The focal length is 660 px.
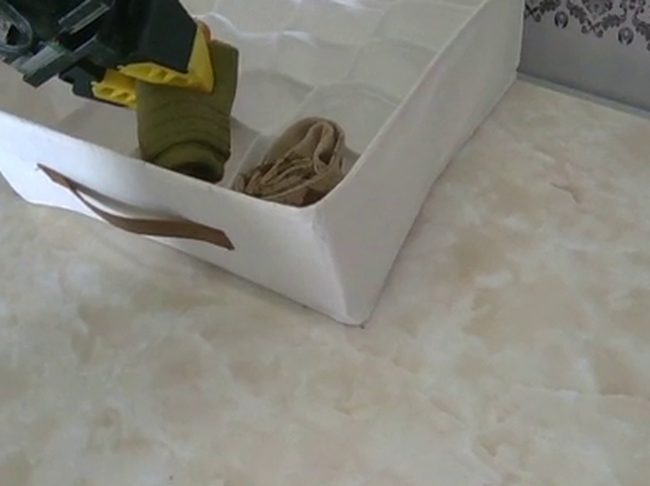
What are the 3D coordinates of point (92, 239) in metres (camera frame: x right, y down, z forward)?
(-0.177, -0.002, 0.525)

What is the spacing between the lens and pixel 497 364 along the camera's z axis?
38.7 centimetres

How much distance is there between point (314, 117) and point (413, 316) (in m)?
0.140

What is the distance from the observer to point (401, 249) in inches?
18.32

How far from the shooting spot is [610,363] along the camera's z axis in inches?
14.71

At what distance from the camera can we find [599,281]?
1.371 ft

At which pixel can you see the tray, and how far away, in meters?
[425, 152], 0.442 meters

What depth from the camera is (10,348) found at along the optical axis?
0.458m

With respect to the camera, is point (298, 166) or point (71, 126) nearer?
point (298, 166)

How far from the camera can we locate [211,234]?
0.416 metres

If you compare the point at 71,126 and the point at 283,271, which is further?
the point at 71,126

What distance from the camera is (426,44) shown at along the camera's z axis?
0.475 meters

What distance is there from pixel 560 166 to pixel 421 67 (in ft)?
0.466

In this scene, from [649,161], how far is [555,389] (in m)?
0.227

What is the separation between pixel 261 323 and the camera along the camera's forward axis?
17.26 inches

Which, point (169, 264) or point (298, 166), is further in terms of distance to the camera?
point (169, 264)

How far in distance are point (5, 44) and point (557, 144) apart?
39.0cm

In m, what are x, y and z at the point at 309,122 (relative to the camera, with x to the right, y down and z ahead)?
(-0.008, -0.073, 0.409)
